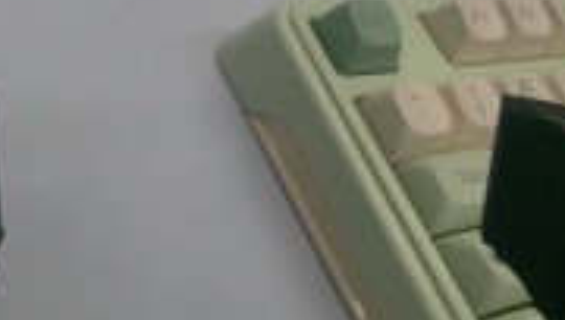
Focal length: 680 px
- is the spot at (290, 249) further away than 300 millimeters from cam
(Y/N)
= N
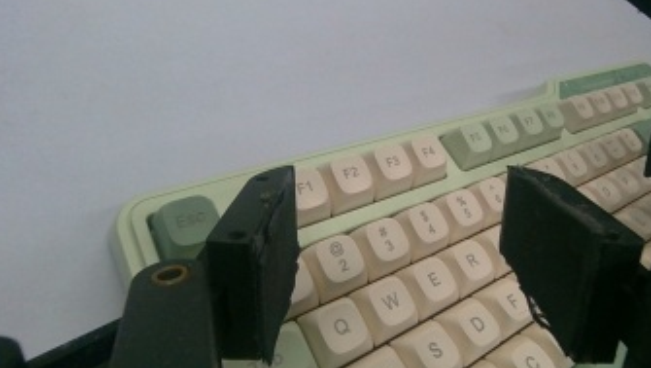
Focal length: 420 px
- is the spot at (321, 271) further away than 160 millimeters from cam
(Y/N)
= N
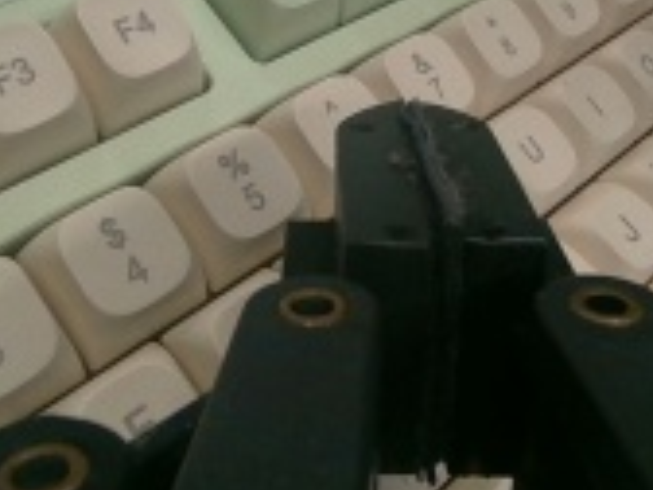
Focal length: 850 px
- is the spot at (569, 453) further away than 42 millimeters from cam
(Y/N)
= Y
